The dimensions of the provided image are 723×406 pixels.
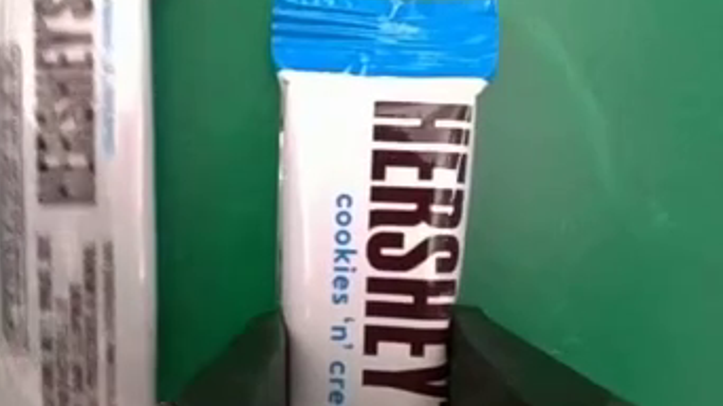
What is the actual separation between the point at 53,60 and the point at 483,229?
0.07 meters

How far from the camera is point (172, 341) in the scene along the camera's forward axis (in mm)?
110

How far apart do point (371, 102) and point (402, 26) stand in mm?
12

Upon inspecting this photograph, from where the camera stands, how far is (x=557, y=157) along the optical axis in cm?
11.6

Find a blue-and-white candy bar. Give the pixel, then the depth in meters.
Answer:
[377,220], 0.100 meters

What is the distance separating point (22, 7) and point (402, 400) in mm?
80

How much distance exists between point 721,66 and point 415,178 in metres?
0.06

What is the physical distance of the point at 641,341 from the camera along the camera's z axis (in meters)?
0.12

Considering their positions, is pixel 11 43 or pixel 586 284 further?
pixel 586 284

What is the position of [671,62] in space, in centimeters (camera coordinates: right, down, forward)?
(5.0, -2.2, 11.8)

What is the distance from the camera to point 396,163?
100 millimetres

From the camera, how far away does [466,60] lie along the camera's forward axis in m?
0.10

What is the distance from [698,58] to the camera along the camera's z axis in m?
0.12

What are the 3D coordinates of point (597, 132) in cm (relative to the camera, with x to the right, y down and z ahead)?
(3.8, -1.1, 11.7)

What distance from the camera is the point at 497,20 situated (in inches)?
4.51

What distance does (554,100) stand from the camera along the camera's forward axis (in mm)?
116
